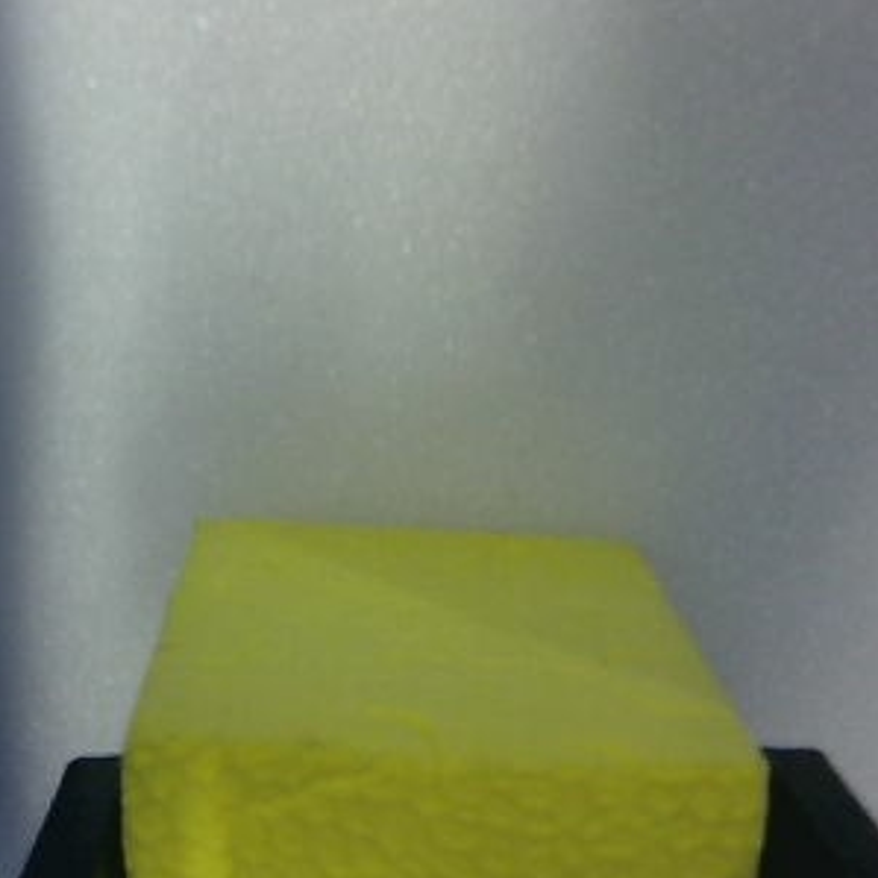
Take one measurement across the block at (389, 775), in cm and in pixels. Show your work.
Actual span ≈ 6.1 cm
Edge pixels: (121, 775), (767, 775)
Span in the image = 767 - 121 = 646 px
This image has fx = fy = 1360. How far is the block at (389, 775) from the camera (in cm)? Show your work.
Depth = focal length * actual span / span in the image = 1360 * 6.1 / 646 = 12.8 cm
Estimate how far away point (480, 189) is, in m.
0.178
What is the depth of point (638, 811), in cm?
12.8
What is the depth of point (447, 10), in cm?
17.2
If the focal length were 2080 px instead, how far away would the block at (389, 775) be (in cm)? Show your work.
Depth = focal length * actual span / span in the image = 2080 * 6.1 / 646 = 19.6 cm
